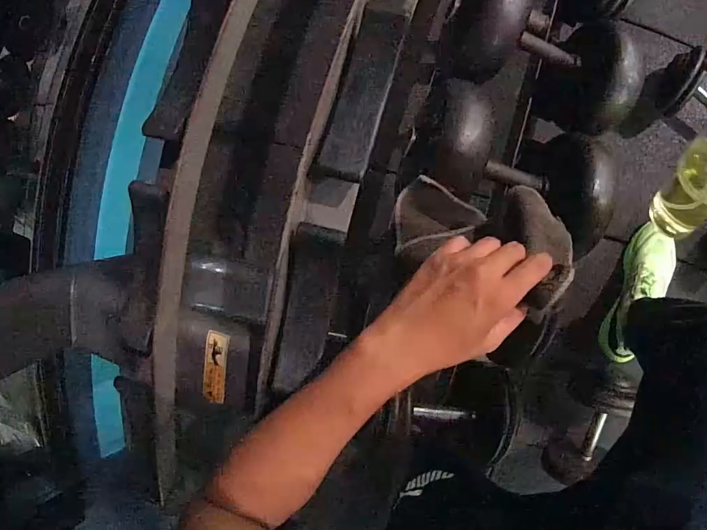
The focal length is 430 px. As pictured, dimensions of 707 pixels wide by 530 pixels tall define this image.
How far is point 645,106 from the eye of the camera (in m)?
0.703

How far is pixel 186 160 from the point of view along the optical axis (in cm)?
35.9

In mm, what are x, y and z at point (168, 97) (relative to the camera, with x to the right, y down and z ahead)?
(-186, -154, 366)

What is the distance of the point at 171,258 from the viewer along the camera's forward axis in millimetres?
385

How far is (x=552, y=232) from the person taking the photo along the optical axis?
377 millimetres

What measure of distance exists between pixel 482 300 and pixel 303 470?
0.203m

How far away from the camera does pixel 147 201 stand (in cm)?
36.7

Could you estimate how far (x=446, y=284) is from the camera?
1.063 ft

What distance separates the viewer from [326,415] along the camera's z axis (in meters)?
0.324

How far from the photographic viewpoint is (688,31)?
0.681m

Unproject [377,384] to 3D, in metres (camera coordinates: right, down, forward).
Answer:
(0.016, 0.091, 0.322)

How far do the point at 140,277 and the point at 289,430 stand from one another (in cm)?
20.3

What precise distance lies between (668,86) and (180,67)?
2.958 feet

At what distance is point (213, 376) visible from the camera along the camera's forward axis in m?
0.438

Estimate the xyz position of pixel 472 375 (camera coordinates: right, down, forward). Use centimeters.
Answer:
(20.2, 19.3, 71.5)
